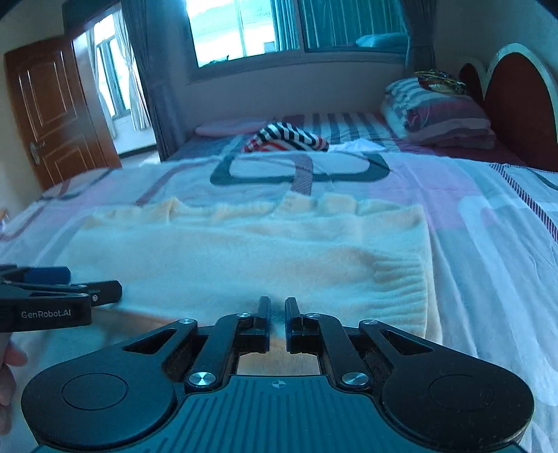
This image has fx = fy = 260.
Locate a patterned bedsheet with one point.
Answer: x=488, y=223
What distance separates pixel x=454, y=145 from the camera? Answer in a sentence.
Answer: That's 97.9 centimetres.
